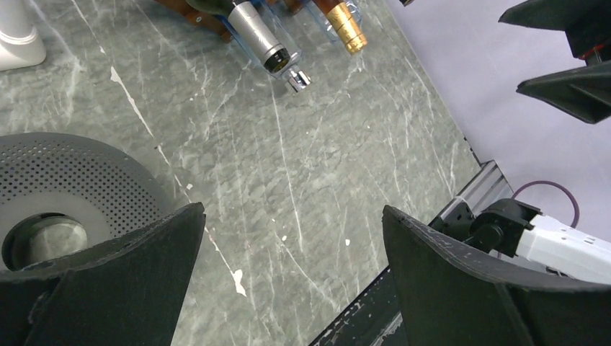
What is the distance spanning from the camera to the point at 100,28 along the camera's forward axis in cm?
38.8

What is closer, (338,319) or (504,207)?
(338,319)

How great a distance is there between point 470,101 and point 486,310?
77.5cm

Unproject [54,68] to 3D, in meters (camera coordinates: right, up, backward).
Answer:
(-0.286, 0.121, -0.351)

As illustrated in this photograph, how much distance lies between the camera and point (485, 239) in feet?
1.567

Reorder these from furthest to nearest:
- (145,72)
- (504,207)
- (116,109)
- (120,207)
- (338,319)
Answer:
(504,207)
(338,319)
(145,72)
(116,109)
(120,207)

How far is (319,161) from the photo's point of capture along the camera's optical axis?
0.495m

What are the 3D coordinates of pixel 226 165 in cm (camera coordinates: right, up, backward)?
(-10.5, 1.3, -41.9)

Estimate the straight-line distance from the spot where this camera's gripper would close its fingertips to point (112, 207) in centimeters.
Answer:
21.8

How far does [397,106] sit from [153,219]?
1.651ft

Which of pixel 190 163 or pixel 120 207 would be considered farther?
pixel 190 163

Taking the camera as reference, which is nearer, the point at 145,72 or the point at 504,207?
the point at 145,72

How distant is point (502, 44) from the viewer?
2.067 feet

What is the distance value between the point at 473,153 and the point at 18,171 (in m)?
0.816

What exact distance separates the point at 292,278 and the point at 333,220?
0.353ft

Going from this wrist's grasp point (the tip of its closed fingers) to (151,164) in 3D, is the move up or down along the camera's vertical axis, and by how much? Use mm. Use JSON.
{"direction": "up", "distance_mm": 30}

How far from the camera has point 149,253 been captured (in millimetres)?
98

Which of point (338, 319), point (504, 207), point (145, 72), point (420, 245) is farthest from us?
point (504, 207)

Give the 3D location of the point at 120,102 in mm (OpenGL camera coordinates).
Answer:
(-224, 88, -376)

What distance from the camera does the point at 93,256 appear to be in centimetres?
8.3

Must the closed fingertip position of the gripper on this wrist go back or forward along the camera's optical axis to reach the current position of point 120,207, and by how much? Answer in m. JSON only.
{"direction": "forward", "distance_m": 0.138}

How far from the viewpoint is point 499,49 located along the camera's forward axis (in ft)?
2.094

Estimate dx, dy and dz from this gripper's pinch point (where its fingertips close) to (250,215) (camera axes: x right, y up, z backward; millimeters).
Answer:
(-66, -37, -266)

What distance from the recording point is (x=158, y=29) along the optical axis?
0.426 meters

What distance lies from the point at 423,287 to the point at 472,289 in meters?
0.030

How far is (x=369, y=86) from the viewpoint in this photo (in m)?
0.604

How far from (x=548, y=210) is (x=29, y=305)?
2.917 feet
